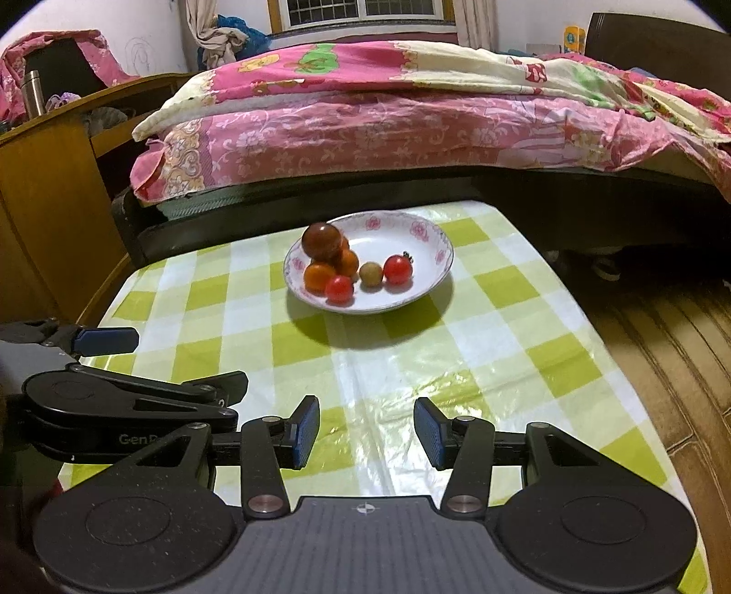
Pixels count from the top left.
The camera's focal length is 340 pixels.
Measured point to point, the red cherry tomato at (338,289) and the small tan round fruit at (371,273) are 41 mm apart.
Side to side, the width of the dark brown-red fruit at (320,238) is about 41 mm.
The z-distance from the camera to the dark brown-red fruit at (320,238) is 331 mm.
